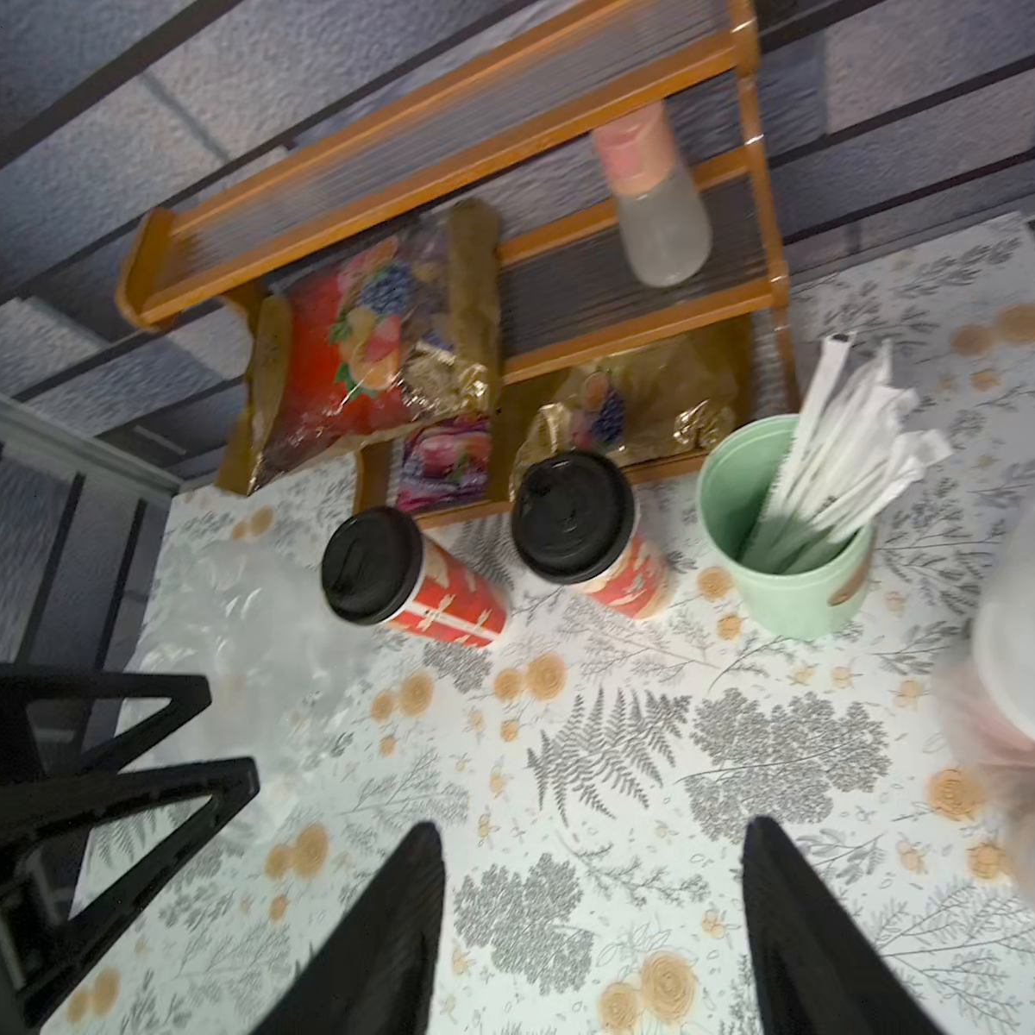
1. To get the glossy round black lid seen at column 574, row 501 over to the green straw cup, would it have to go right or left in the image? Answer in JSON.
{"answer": "right"}
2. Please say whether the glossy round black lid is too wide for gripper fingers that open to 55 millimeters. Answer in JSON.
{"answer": true}
